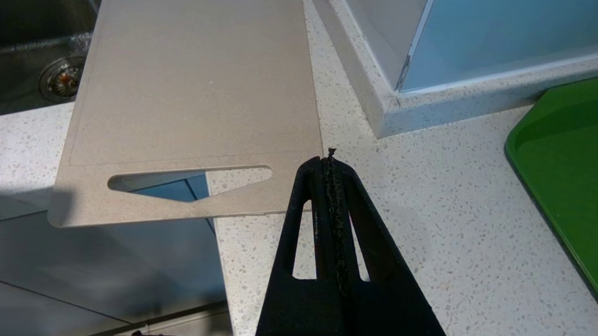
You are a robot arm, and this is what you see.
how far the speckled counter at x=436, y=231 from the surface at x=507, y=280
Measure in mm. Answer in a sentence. A straight line from the speckled counter at x=436, y=231 to the surface at x=507, y=280 would be 66 mm long.
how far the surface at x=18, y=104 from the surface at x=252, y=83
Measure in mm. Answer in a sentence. A straight line from the surface at x=18, y=104 to the surface at x=252, y=83 would be 526 mm long.
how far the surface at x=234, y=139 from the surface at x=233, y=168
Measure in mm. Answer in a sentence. A straight line from the surface at x=234, y=139 to the surface at x=233, y=168 would be 32 mm long.
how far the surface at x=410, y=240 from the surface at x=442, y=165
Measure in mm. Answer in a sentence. A straight line from the surface at x=410, y=240 to the surface at x=442, y=165 would be 86 mm long.
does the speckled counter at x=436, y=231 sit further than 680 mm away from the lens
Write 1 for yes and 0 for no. 0
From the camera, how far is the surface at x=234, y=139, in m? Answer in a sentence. The range from the camera to the surface at x=234, y=139 is 0.355 m.
